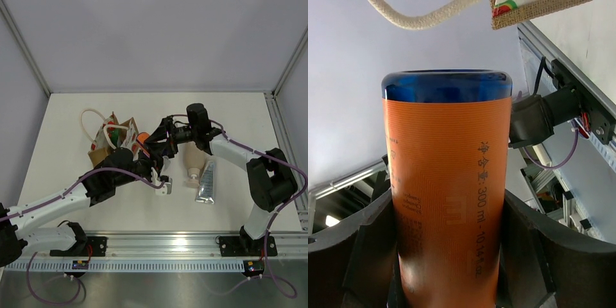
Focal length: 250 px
Determine the distance from the surface at column 308, row 56 to the orange label @ column 449, row 193.
Around 67.2 cm

Find the depth of the surface at column 412, row 152.
Around 9.2 cm

depth of the orange label @ column 449, row 193
Around 9.4 cm

the depth at the surface at column 582, row 29?
Around 39.2 cm

Distance of the surface at column 336, row 187 from the lens?
Around 95.3 cm

From where the camera is, is the surface at column 484, row 244 the more distant one compared to the surface at column 381, row 46?
No

From where this photo was taken, how far away is the surface at column 308, row 56?
Around 59.6 cm

how far between the surface at column 484, row 244 and the surface at column 412, row 152
Around 5.1 cm

